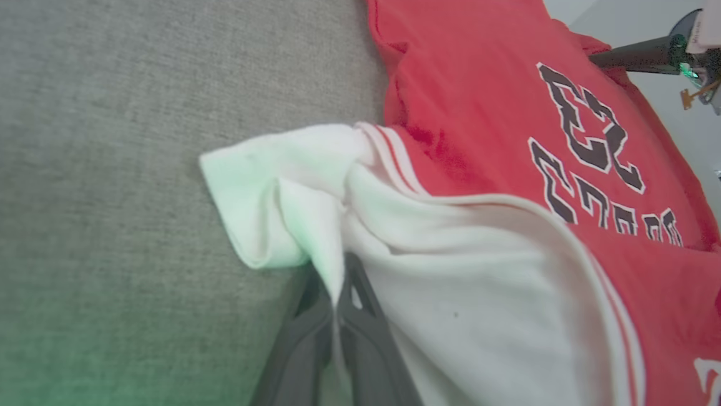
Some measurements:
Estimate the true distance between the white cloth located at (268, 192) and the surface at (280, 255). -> ~17 millimetres.
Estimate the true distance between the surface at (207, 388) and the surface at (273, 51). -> ~107 millimetres.
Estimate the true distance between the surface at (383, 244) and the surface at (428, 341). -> ~28 millimetres.
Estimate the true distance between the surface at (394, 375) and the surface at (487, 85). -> ~156 millimetres.
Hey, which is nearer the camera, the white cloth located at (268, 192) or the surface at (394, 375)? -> The surface at (394, 375).
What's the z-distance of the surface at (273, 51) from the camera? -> ~124 millimetres.
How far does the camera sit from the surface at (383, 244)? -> ~97 millimetres.
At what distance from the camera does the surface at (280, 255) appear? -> ~91 millimetres.
